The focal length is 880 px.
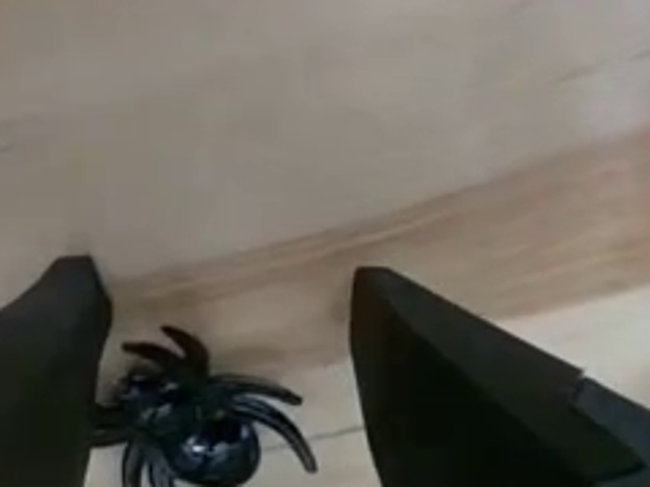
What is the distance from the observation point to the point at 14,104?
0.083 m

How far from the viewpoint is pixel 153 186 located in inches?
3.61

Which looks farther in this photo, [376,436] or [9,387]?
[376,436]

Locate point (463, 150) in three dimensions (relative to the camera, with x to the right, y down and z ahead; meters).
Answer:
(0.014, -0.010, 0.099)

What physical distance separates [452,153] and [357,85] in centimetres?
1.4

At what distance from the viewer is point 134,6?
8.1cm

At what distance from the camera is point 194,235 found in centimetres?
9.6

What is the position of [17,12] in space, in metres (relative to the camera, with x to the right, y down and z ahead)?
(-0.029, -0.022, 0.079)

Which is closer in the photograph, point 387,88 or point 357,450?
point 387,88

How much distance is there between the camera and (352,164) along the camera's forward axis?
0.096 metres

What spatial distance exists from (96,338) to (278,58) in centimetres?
3.6

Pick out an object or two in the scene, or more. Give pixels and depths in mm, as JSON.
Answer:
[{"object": "small glossy black spider", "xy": [189, 425], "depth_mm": 108}]

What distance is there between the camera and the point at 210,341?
0.104 m

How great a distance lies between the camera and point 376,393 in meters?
0.100

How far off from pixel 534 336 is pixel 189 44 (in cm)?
5.7

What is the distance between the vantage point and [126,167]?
0.090 m

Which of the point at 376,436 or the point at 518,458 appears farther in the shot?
the point at 376,436
